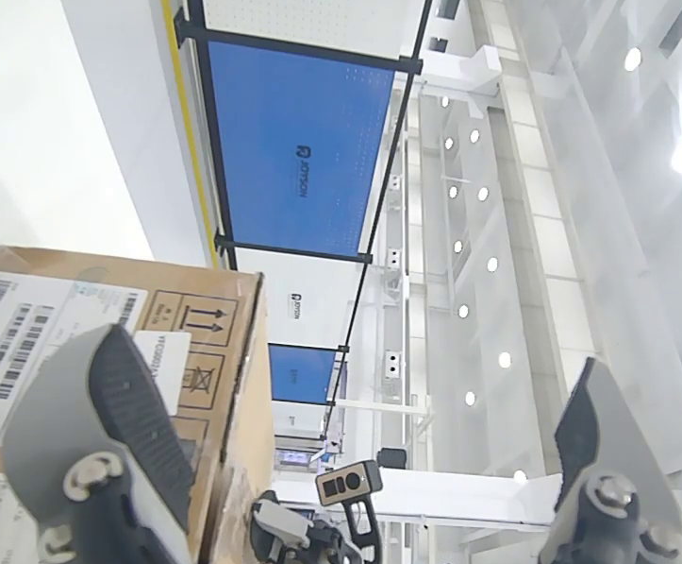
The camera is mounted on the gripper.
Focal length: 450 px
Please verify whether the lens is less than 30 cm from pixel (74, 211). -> no
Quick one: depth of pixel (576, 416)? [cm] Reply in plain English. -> 10 cm, roughly.
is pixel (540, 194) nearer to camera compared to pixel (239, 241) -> no
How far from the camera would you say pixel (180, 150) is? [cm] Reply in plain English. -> Somewhere near 246 cm.
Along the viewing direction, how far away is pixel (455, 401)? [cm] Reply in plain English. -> 712 cm from the camera.
